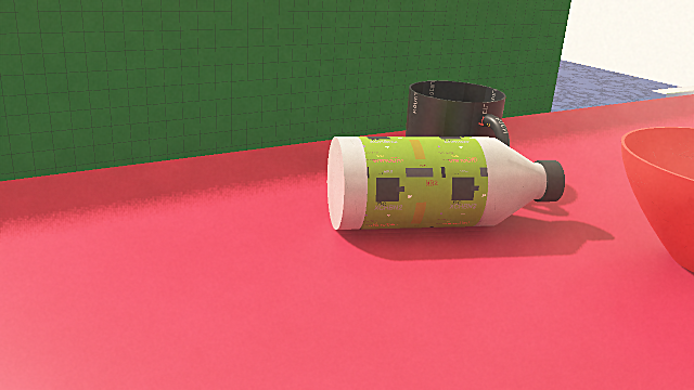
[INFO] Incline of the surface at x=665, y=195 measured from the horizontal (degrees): 65
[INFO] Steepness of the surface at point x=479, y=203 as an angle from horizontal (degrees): 84
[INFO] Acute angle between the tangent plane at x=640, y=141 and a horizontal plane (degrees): 74
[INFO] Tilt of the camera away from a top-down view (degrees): 68
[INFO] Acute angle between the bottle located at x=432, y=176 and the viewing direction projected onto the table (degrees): 78
